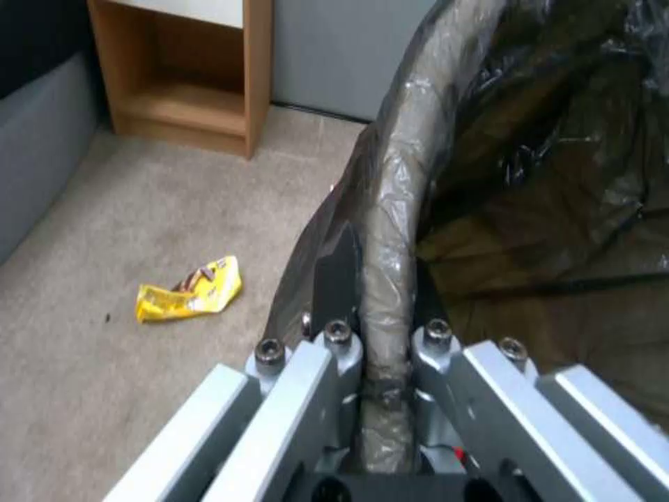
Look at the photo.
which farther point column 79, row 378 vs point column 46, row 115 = point column 46, row 115
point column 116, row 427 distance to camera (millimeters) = 494
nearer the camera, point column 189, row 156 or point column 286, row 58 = point column 189, row 156
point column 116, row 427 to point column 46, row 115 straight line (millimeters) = 540
